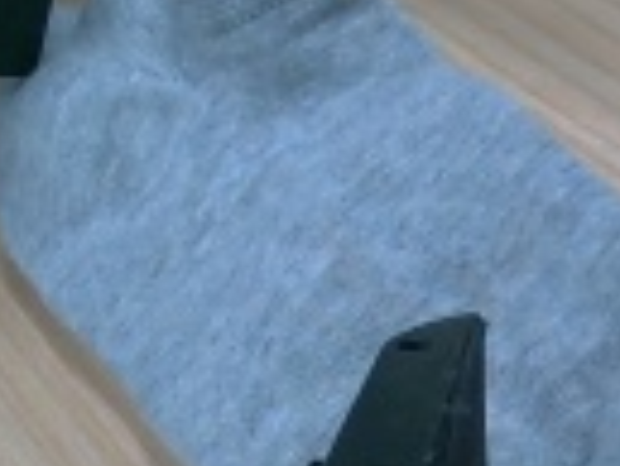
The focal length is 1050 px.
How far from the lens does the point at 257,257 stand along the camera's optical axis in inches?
6.93

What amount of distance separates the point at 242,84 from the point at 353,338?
5.7 cm

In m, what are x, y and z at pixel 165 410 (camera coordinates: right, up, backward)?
(-0.021, -0.028, -0.169)

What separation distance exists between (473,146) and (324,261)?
0.102ft

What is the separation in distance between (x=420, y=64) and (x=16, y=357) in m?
0.09

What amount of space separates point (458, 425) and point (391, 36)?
0.414 feet

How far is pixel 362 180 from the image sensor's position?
17.8 centimetres

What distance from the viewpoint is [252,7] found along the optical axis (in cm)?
19.2

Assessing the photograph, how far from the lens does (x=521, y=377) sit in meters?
0.14

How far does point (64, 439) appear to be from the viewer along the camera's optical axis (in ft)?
0.60

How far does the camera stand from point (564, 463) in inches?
4.81

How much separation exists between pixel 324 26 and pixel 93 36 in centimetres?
4.1

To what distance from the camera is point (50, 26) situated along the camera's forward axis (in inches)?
8.43

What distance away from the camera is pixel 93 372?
190 millimetres

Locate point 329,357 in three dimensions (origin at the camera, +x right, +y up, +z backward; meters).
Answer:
(0.003, -0.018, -0.157)

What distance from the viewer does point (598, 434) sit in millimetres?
123

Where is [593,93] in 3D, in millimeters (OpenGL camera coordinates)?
(51, 26, -189)
